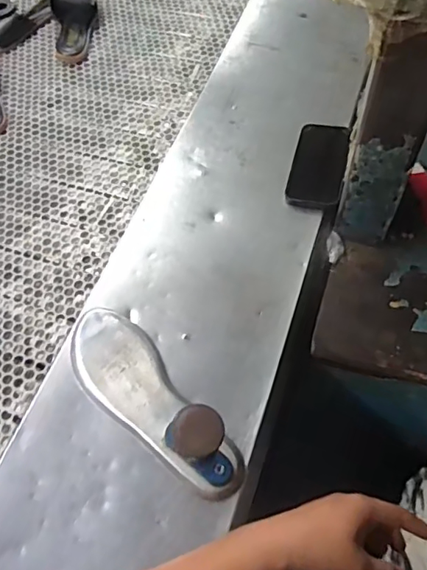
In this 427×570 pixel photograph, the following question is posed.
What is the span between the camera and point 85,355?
59.6 centimetres

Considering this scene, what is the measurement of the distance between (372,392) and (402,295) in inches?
5.08

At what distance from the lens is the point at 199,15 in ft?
3.23

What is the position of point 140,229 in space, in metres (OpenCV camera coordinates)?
(-0.098, -0.074, 0.704)

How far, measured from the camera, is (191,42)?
0.94 meters

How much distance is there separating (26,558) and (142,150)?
563mm

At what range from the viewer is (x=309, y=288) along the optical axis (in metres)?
0.66

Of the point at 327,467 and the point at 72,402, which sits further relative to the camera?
the point at 327,467

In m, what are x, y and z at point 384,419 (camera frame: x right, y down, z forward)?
(0.224, 0.175, 0.713)

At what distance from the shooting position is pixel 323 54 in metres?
0.84

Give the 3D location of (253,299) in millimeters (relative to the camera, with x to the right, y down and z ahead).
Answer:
(48, 17, 642)

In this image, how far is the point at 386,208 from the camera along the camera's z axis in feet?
2.10

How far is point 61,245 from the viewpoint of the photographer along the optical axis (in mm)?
732

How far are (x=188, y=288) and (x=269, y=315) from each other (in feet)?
0.34

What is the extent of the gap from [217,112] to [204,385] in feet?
1.44

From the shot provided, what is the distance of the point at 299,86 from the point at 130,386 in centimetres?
53.0

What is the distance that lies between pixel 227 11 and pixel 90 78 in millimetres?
298

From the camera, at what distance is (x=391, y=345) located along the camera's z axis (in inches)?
24.99

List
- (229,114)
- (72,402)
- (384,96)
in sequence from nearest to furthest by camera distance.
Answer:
(384,96) < (72,402) < (229,114)

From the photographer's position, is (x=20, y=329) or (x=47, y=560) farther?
(x=20, y=329)

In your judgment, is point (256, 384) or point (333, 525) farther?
point (256, 384)

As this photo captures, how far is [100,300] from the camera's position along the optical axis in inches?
25.51

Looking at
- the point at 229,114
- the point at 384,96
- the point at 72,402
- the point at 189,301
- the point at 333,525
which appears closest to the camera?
the point at 333,525
